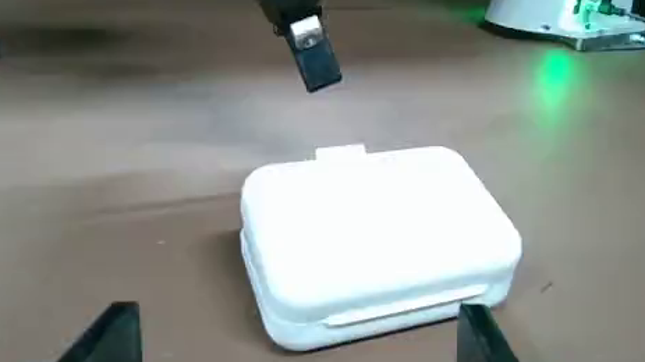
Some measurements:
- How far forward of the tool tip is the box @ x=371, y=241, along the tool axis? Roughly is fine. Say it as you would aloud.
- six centimetres
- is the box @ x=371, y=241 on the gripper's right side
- yes
